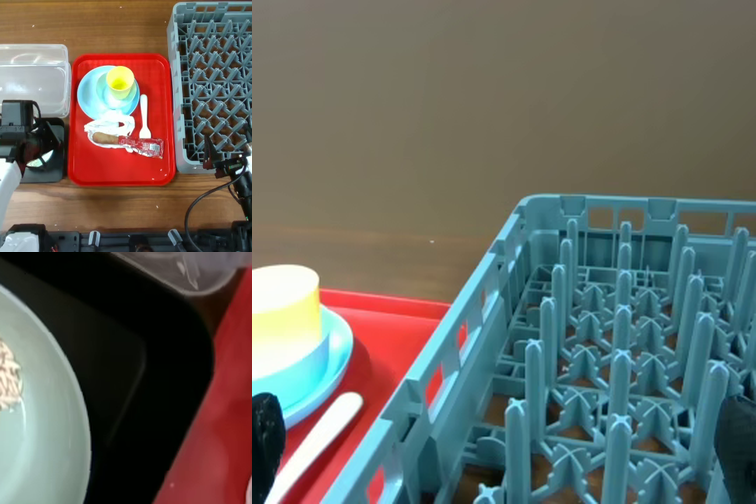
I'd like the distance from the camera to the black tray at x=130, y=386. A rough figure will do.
18 cm
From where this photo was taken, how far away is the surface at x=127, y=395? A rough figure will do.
18 cm
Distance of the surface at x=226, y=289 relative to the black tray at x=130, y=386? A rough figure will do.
6 cm
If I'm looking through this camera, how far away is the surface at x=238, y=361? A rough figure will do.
19 cm
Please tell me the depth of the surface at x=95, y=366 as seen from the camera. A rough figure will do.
17 cm
